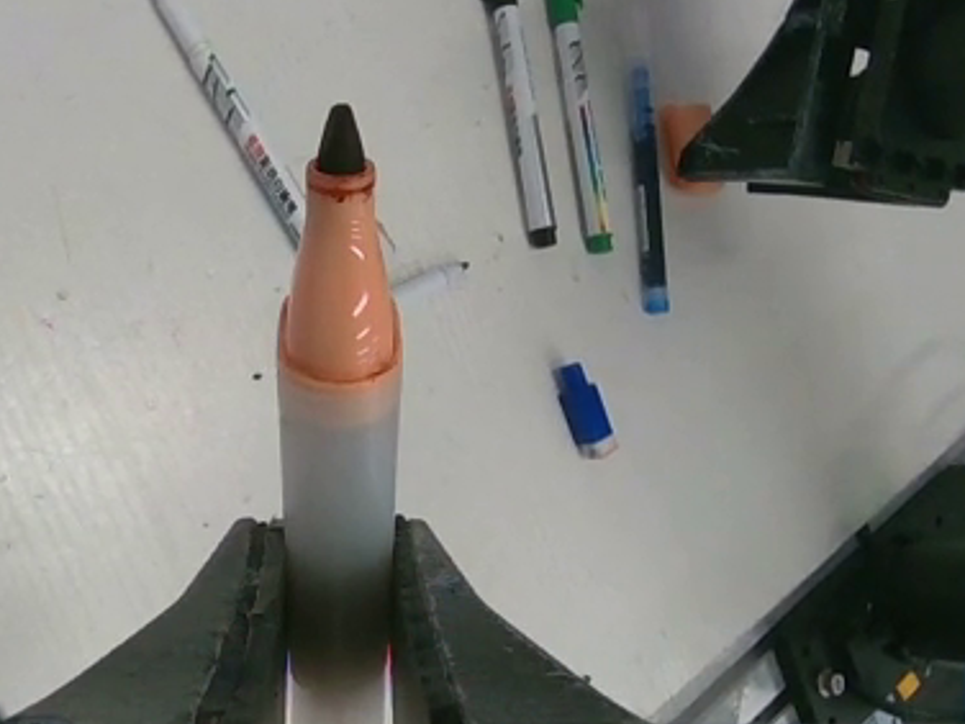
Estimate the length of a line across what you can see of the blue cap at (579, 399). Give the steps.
True size ≈ 4.0 cm
Opposite edges: (566, 364), (601, 455)
Size in the image = √((601 − 566)² + (455 − 364)²) = 97 px
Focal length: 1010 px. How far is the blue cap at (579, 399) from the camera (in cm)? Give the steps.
Distance from the camera = focal length × true size / size in the image = 1010 × 4.0 / 97 = 41.6 cm
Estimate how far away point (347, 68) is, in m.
0.377
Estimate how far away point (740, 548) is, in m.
0.470
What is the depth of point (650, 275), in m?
0.446
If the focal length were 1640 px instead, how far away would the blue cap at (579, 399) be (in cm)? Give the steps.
Distance from the camera = focal length × true size / size in the image = 1640 × 4.0 / 97 = 67.6 cm
